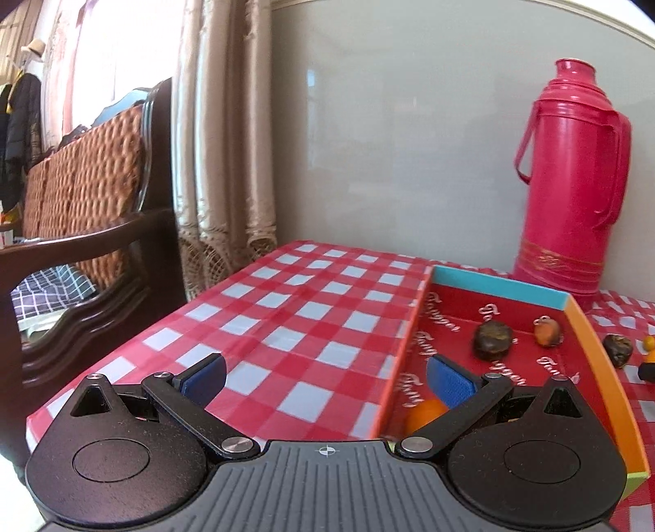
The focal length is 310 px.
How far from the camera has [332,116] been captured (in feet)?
1.719

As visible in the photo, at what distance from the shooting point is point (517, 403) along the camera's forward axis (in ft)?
0.257

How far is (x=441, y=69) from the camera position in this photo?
41.1 cm

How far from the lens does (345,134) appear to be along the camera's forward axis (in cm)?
52.8

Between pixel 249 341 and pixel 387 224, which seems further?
pixel 387 224

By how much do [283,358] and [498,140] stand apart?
1.570 ft

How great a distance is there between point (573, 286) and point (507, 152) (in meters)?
0.251

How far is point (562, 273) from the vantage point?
0.320 m

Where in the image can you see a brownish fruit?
[548,330]

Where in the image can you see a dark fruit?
[493, 339]

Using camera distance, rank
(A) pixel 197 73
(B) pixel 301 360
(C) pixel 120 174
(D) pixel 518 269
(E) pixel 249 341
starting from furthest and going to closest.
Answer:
(C) pixel 120 174 > (A) pixel 197 73 > (D) pixel 518 269 > (E) pixel 249 341 > (B) pixel 301 360

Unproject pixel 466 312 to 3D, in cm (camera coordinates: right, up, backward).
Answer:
(15.5, -3.3, -31.5)

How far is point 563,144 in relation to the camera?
10.64 inches

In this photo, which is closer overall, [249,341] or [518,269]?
[249,341]

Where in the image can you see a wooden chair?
[82,228]

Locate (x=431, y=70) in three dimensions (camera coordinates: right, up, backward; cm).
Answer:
(18.4, 37.3, -41.8)

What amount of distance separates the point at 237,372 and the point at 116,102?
95.5 cm

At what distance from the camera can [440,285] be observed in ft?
1.047

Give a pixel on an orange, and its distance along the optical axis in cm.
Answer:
(424,413), 15.6 cm

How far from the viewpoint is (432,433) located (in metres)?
0.064

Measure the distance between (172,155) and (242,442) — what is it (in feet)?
1.991
